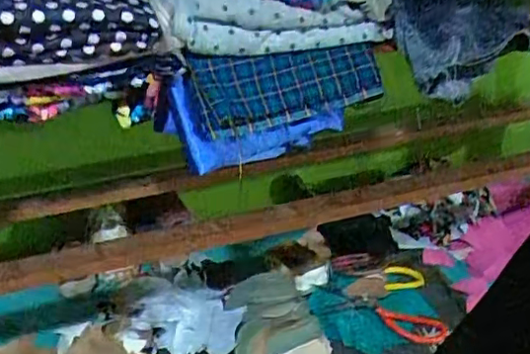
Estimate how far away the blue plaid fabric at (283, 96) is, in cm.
62.0
